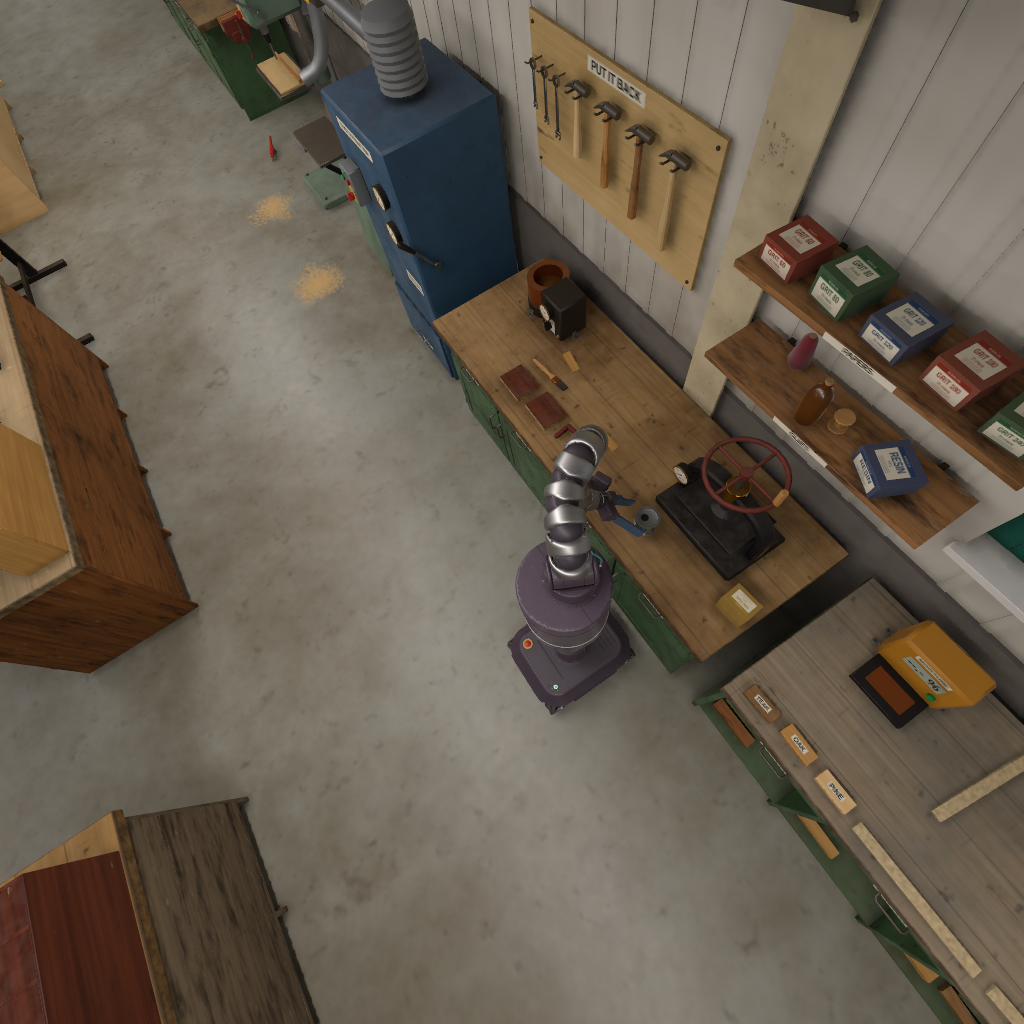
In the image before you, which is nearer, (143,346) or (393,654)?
(393,654)

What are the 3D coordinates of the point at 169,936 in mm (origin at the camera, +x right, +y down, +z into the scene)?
(-1187, 1471, 1821)

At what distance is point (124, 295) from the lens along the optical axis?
4.28m

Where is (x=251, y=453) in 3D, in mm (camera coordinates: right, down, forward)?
(-1736, -390, 3502)

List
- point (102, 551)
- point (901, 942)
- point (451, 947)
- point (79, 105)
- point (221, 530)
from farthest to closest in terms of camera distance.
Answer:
point (79, 105), point (221, 530), point (102, 551), point (451, 947), point (901, 942)

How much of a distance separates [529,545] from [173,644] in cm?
212.9

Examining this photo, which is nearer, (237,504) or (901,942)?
(901,942)

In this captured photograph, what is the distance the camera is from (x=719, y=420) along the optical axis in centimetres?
225.8

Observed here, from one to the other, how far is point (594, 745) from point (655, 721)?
1.053 ft

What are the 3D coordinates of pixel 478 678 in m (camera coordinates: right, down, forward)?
(-0.176, 0.872, 2.754)

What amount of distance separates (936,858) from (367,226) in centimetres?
453.6

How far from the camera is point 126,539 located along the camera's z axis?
2.82 metres

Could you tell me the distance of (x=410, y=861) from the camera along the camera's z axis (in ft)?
8.07

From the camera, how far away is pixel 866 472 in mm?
1398

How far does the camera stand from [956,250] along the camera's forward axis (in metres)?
1.15

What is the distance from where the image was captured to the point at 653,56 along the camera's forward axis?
60.75 inches

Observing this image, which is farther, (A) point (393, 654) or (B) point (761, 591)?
(A) point (393, 654)

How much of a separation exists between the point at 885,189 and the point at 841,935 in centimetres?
272.1

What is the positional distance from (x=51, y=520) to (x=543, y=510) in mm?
2371

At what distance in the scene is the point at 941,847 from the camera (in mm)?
1575

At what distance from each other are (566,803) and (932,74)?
2717mm

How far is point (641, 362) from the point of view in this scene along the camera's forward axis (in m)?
2.40

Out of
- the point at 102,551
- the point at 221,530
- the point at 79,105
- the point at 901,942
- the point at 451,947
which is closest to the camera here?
the point at 901,942
